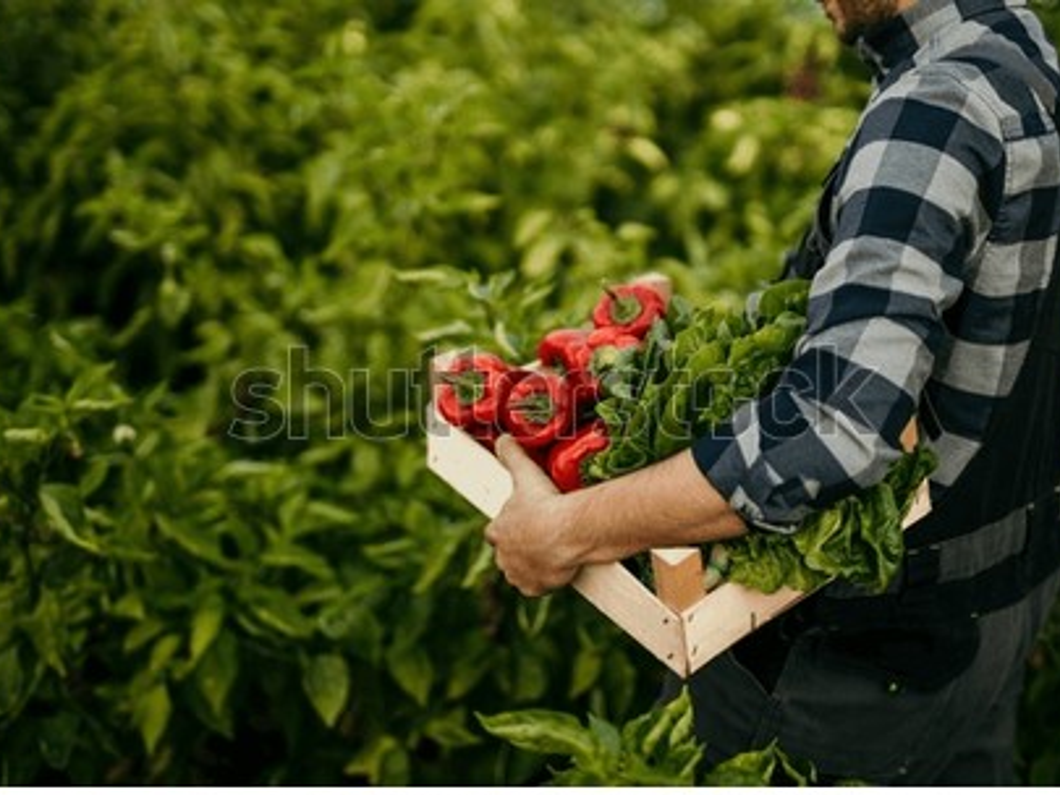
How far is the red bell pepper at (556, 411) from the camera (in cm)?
202.5
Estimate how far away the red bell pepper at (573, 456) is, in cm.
193.9
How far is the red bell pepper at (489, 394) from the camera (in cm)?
212.1
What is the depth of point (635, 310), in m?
2.16
